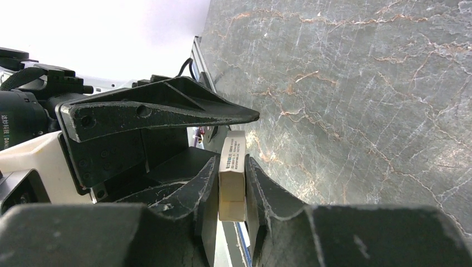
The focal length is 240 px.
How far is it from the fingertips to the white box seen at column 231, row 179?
Measured from the fingertips, the white box seen at column 231, row 179 is 2.8 cm away.

